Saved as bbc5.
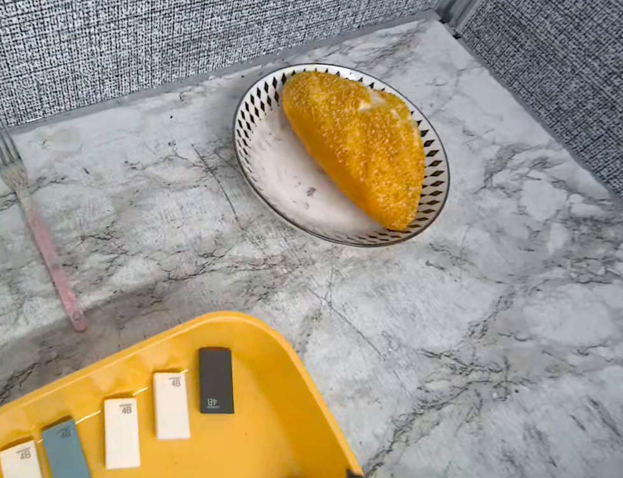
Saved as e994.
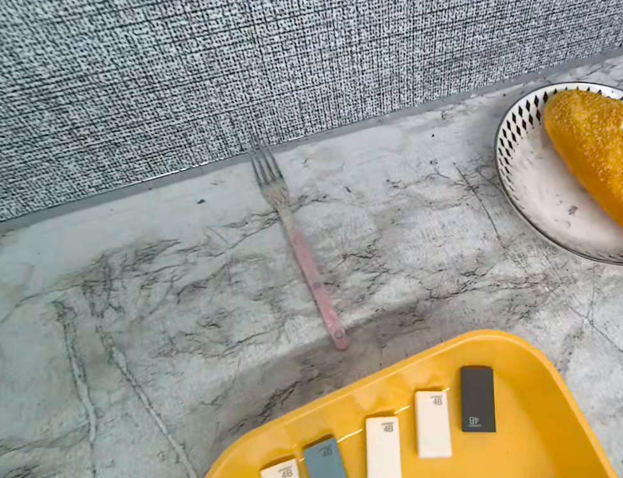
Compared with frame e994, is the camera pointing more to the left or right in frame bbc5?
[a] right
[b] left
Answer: a
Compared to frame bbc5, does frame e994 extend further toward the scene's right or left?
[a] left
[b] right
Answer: a
